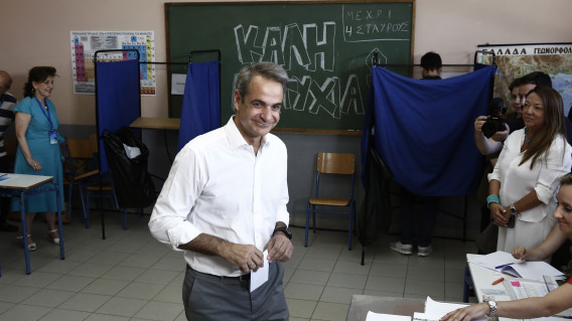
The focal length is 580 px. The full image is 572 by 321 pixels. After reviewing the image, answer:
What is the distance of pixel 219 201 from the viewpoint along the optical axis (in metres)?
1.97

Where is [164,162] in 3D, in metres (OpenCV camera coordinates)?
(-1.22, 0.02, 5.83)

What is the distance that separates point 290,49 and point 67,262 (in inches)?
104

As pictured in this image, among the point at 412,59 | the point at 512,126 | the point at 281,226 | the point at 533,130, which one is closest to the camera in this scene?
the point at 281,226

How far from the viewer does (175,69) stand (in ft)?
18.4

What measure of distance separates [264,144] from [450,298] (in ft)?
8.15

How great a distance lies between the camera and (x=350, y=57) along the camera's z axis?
16.9 feet

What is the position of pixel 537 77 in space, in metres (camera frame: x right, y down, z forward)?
(1.75, -0.57, 4.10)

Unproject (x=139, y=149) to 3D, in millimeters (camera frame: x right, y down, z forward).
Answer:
(-1336, -101, 5296)

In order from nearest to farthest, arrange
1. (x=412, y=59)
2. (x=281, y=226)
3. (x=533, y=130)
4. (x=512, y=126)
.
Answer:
1. (x=281, y=226)
2. (x=533, y=130)
3. (x=512, y=126)
4. (x=412, y=59)

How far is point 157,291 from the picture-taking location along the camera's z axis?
13.5ft

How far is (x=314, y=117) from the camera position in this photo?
5.36 meters

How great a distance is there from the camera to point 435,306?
6.66ft

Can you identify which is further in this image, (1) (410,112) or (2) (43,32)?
(2) (43,32)

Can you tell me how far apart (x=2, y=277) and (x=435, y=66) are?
3.68m

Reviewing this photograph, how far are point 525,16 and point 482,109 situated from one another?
93 cm

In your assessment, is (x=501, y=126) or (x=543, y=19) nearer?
(x=501, y=126)

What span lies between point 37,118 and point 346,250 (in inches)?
111

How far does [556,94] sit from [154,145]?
383cm

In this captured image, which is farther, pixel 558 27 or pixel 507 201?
pixel 558 27

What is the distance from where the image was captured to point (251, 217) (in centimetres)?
202

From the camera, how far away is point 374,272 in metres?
4.51

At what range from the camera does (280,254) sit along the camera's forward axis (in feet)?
6.69
